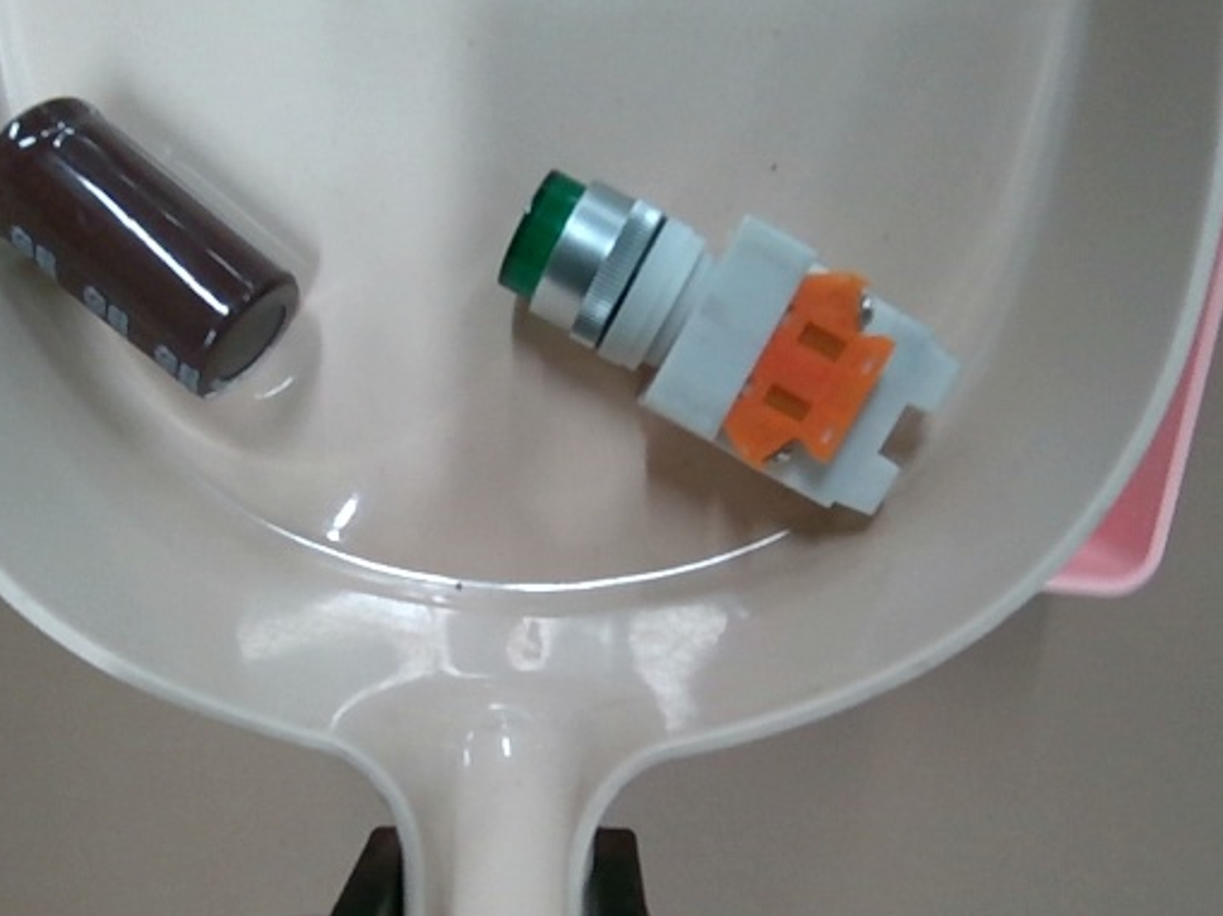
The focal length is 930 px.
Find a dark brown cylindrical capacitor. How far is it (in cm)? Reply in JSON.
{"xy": [66, 188], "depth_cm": 15.8}
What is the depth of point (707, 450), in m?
0.182
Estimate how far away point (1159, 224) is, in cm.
15.2
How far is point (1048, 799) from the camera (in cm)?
41.1
